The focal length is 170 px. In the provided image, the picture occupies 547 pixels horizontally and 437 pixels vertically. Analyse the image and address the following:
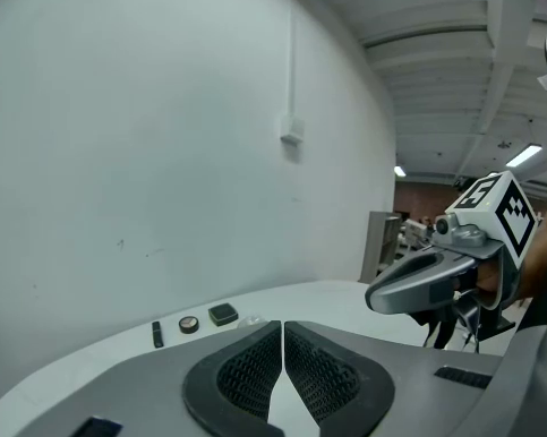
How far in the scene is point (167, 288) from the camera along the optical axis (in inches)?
15.04

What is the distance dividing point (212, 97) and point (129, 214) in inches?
14.59

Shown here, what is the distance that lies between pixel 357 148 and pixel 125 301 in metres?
1.353

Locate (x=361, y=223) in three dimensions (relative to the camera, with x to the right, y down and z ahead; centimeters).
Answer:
(67.9, 2.9, 122.8)

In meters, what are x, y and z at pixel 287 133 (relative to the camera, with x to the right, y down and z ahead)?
(0.046, -0.301, 0.574)

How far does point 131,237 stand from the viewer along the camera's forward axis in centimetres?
32.5

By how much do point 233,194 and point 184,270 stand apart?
0.842 feet

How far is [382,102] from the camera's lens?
1.446 m

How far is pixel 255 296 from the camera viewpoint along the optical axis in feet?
1.729

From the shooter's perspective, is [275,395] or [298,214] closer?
[275,395]

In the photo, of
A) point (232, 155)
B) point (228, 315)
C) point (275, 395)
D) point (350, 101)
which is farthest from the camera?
point (350, 101)

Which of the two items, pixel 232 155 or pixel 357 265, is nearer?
pixel 232 155

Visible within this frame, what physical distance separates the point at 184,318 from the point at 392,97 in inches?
118.38

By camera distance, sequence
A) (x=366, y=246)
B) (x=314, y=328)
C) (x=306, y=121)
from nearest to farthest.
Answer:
(x=314, y=328) < (x=306, y=121) < (x=366, y=246)

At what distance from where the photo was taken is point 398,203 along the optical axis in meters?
4.834

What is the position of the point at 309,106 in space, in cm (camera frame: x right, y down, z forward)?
(15.6, -49.5, 68.8)

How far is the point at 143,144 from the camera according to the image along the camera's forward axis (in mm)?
326

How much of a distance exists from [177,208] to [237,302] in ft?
1.053

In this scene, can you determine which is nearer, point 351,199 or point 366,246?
point 351,199

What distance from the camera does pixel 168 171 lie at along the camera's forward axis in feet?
1.224

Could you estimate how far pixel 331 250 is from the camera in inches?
36.86

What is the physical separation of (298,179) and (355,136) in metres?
0.660

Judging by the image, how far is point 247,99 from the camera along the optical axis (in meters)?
0.492
